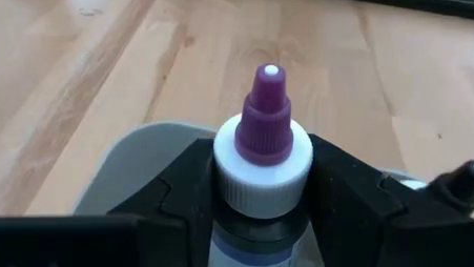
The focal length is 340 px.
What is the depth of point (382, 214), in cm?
6.0
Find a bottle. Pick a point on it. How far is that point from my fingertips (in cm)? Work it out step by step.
Where the fingertips would meet: at (258, 148), depth ≈ 10.9 cm
Bottle: at (263, 150), depth ≈ 8.2 cm
Ahead = object depth - fingertip depth = 8.2 - 10.9 = -2.7 cm
Right of the fingertips ≈ -0.2 cm
Down from the fingertips ≈ -0.4 cm
Straight-line distance = sqrt(ahead^2 + right^2 + down^2) = sqrt((-2.7)^2 + (-0.2)^2 + (-0.4)^2) = 2.7 cm
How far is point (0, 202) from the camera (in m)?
0.192
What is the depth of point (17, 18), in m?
0.327
